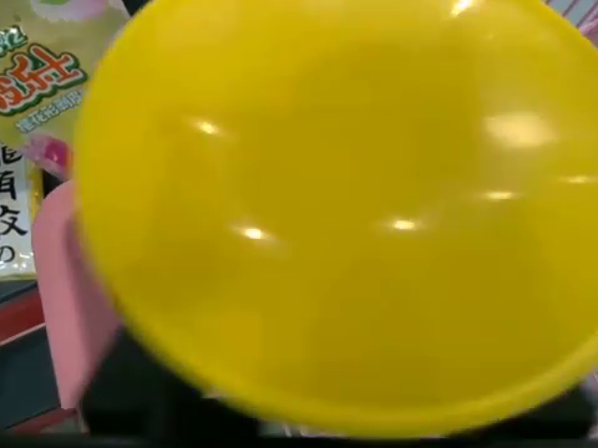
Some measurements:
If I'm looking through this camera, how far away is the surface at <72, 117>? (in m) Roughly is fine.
0.30 meters
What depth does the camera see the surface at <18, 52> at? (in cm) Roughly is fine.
26 centimeters
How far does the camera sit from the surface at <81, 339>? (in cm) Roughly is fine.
13 centimeters
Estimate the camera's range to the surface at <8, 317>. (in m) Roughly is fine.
0.37 meters
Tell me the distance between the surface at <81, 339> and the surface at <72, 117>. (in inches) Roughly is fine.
9 inches
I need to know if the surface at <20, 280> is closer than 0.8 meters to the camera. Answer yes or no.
yes
